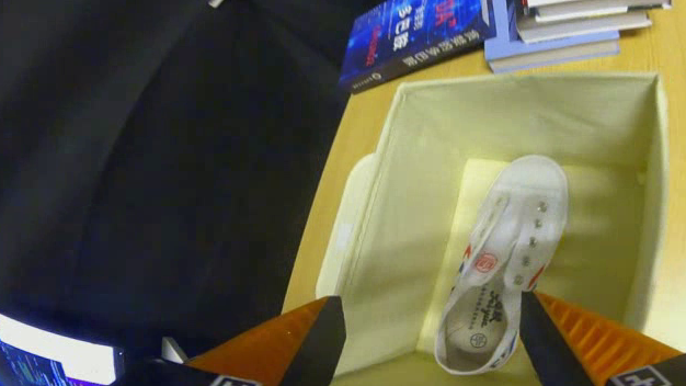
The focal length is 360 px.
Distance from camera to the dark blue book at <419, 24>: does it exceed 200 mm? Yes.
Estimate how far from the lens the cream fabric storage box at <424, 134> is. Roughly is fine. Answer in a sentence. Measured from the camera, the cream fabric storage box at <424, 134> is 288 mm away.
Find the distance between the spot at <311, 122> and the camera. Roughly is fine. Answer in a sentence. The spot at <311, 122> lies at roughly 902 mm from the camera.
